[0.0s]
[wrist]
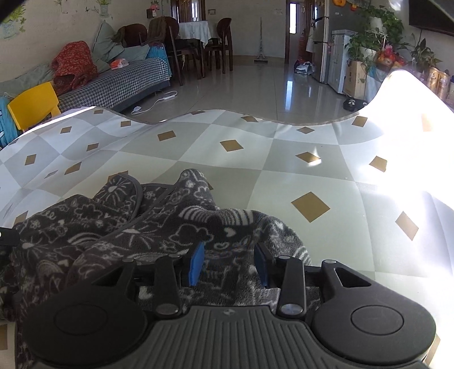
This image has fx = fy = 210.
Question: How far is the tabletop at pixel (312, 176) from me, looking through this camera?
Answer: 35 centimeters

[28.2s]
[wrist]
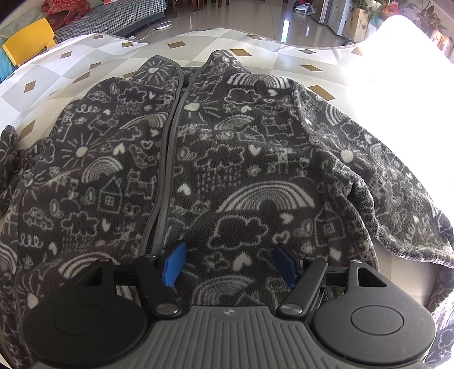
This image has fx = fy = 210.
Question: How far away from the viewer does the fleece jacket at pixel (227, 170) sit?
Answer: 19 centimeters

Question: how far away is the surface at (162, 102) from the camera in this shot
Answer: 23 centimeters

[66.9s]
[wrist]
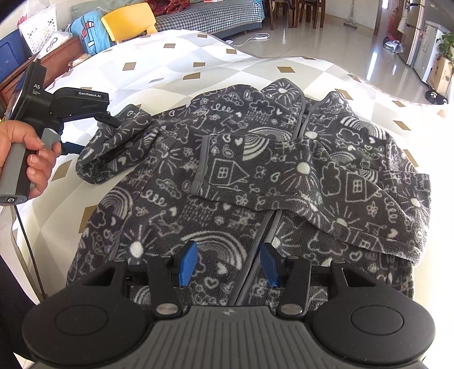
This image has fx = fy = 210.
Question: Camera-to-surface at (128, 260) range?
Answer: 18 centimeters

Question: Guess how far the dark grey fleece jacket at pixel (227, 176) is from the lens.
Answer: 26 centimeters

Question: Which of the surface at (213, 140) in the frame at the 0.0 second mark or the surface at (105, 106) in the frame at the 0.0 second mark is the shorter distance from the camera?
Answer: the surface at (213, 140) in the frame at the 0.0 second mark

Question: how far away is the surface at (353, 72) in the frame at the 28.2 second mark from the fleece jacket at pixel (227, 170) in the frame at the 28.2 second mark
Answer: 50 centimeters

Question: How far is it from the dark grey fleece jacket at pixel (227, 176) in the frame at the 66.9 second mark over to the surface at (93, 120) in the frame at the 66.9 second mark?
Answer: 42 centimeters

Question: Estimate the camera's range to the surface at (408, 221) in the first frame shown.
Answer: 25 centimeters

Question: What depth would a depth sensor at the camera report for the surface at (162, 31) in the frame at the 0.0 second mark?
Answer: 156 centimeters

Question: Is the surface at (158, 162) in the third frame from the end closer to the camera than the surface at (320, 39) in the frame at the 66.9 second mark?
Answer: yes

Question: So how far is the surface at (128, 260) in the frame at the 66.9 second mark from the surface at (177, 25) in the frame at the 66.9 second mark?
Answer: 129 centimeters

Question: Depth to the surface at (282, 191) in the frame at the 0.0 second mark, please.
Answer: 31 centimeters

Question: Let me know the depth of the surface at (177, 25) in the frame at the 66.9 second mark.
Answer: 90 centimeters

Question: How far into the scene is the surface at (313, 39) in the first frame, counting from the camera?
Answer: 230 centimeters

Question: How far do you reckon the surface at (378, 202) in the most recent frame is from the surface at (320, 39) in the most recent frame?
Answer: 236 centimeters

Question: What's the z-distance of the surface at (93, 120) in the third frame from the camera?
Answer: 43 centimeters

